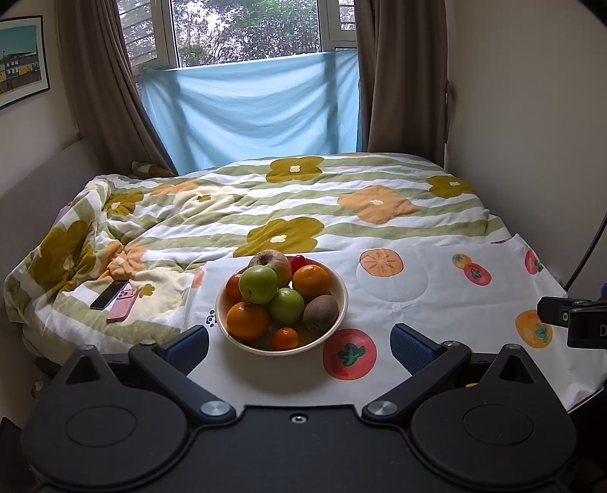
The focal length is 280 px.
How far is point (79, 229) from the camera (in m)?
0.789
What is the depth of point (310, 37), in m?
1.247
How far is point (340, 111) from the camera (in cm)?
152.5
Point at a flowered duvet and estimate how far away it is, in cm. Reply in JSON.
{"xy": [150, 233], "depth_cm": 101.1}
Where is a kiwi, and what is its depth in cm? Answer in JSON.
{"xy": [321, 312], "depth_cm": 38.5}
